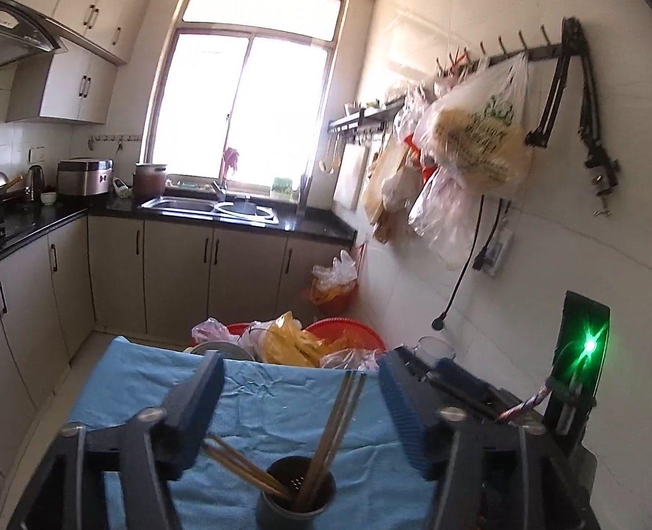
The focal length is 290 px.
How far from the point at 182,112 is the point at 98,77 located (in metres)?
0.678

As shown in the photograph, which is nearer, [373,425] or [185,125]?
[373,425]

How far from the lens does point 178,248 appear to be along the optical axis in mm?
1330

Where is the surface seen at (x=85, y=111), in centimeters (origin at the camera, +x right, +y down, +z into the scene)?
(-139.2, -94.9, 112.3)

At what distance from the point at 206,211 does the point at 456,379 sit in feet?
4.874

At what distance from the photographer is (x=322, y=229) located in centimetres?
158.7

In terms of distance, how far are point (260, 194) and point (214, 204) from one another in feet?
1.308

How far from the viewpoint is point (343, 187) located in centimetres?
169.4

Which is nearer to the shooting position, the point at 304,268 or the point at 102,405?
the point at 102,405

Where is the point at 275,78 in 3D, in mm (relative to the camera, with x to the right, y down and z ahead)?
(-318, -1281, 1700)

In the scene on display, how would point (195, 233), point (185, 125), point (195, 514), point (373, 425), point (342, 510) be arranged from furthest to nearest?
point (185, 125) → point (195, 233) → point (373, 425) → point (342, 510) → point (195, 514)

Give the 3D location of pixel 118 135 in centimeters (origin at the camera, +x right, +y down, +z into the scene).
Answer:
(-136.4, -89.5, 146.7)

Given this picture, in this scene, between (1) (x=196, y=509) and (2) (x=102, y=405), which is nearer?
(1) (x=196, y=509)

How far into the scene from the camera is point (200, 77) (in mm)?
1584

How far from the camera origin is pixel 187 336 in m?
1.513

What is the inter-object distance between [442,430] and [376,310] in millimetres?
1122

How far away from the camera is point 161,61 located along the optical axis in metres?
1.390

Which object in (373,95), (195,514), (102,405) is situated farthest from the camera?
(373,95)

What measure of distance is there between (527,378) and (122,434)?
0.650 meters

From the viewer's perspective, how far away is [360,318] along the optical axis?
131.3 cm

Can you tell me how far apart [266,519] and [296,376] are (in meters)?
0.336

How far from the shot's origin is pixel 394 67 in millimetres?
1226

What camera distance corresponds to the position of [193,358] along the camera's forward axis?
0.526 metres
